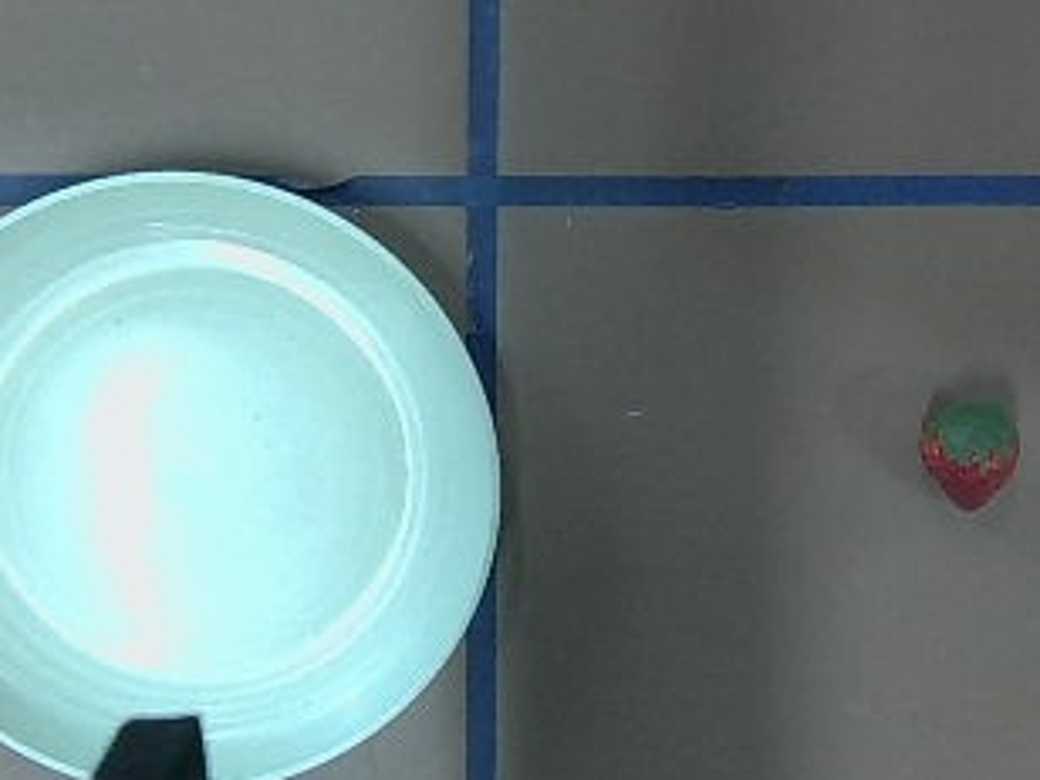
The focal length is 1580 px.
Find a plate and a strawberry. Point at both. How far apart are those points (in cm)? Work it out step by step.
Plate: pixel (177, 433), depth ≈ 50.5 cm
Strawberry: pixel (970, 437), depth ≈ 50.5 cm
Difference across the image ≈ 25.4 cm
Depth difference = 50.5 - 50.5 = 0.0 cm
Straight-line distance = √(difference across the image² + depth difference²) = √(25.4² + 0.0²) = 25.4 cm
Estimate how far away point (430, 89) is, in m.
0.502
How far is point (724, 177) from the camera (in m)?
0.514
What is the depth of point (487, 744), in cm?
53.5
